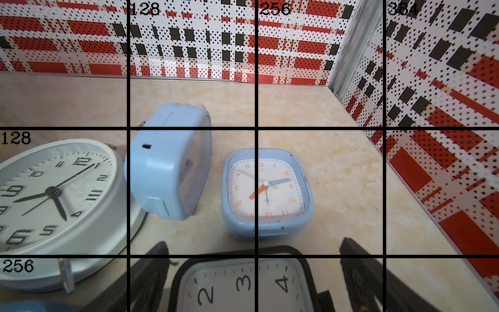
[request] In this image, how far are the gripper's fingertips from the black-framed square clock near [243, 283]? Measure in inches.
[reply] 1.8 inches
